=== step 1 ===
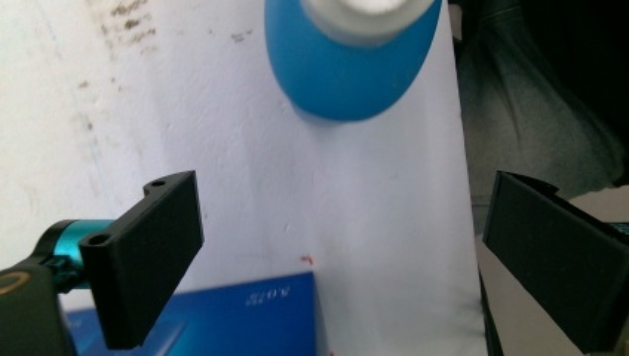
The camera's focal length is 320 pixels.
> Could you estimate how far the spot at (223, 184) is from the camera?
about 266 millimeters
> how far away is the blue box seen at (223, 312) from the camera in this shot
about 237 millimeters
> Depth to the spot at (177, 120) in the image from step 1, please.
about 256 millimeters
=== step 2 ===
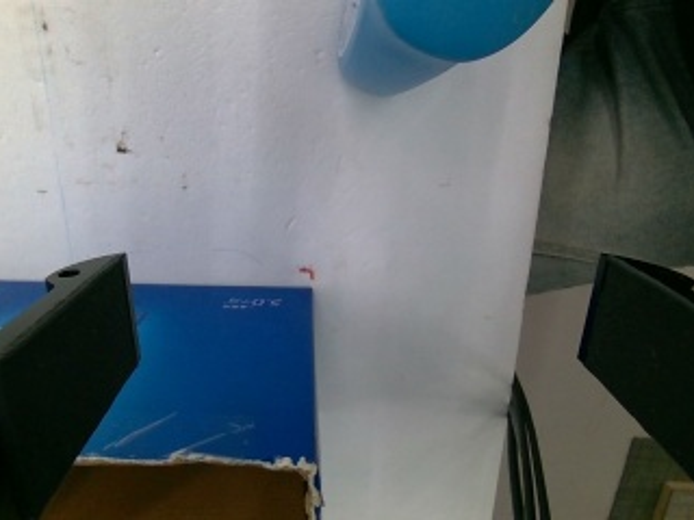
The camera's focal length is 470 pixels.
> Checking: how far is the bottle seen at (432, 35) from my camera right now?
about 123 millimeters
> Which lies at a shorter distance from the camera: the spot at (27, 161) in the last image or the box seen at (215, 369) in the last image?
the box seen at (215, 369) in the last image
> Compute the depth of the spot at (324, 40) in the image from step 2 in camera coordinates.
about 265 millimeters
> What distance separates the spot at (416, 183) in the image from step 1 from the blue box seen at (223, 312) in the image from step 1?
about 183 millimeters
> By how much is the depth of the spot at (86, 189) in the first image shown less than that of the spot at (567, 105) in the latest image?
143 millimeters
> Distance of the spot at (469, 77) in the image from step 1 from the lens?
about 385 millimeters
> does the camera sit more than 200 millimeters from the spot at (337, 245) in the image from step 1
yes
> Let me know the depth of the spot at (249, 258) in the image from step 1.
about 277 millimeters
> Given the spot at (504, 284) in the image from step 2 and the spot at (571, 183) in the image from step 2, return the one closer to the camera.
the spot at (504, 284) in the image from step 2
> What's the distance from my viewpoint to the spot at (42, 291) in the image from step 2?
about 276 millimeters
